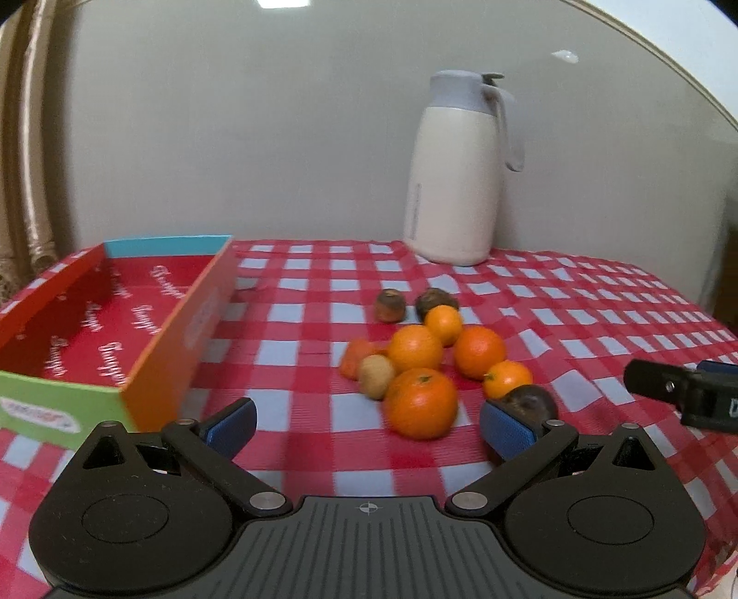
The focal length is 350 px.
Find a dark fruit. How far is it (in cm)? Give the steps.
Pixel: (434, 296)
Edges: (415, 309), (451, 296)
Size in pixels = √((451 - 415)² + (309 - 296)²) = 38 px
Physical size ≈ 3.5 cm
Depth = focal length · physical size / size in pixels = 350 · 3.5 / 38 = 32.2 cm
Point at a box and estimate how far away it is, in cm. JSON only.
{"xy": [109, 335], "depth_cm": 24.2}
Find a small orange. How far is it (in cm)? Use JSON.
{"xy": [508, 375], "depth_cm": 20.4}
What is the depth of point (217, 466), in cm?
7.1
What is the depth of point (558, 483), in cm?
6.0
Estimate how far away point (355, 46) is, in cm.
40.7
